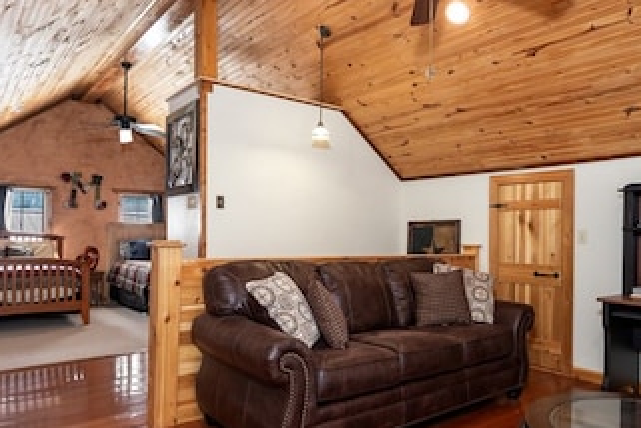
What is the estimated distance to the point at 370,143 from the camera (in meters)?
5.64

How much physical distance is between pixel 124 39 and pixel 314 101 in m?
2.05

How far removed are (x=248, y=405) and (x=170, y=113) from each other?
11.2 ft

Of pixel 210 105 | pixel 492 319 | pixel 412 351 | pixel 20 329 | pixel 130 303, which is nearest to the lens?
pixel 412 351

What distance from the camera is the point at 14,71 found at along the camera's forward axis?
432cm

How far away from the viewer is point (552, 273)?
4.40 m

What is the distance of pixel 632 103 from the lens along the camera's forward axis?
135 inches

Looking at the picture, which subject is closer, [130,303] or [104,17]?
[104,17]

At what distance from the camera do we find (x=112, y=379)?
4.09 metres

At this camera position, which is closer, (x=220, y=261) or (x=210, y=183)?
(x=220, y=261)

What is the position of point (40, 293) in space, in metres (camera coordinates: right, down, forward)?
(-3.44, 0.99, 6.19)

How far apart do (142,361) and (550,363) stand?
3.81 meters

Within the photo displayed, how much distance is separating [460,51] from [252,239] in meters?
2.50

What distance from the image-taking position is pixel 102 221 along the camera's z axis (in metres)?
8.76

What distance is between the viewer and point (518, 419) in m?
3.20

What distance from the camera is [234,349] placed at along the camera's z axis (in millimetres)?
2628

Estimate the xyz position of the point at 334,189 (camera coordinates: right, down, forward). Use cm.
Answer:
(18, -27, 536)

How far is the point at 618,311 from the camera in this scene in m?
3.55

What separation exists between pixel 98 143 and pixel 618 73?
26.6 ft

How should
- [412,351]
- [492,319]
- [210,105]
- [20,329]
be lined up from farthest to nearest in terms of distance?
1. [20,329]
2. [210,105]
3. [492,319]
4. [412,351]

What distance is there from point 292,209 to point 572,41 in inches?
115

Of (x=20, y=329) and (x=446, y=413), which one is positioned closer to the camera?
(x=446, y=413)

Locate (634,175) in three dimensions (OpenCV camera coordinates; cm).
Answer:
(259, -32, 387)
